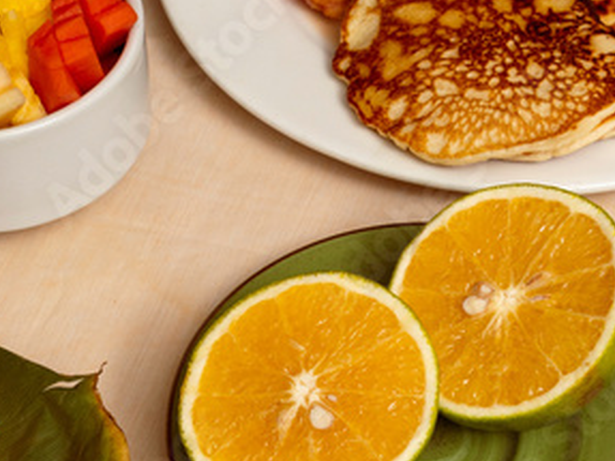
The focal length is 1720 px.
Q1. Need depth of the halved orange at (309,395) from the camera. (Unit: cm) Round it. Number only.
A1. 50

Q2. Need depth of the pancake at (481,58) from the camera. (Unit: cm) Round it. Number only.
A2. 59

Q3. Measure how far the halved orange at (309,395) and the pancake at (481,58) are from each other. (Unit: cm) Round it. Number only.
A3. 16

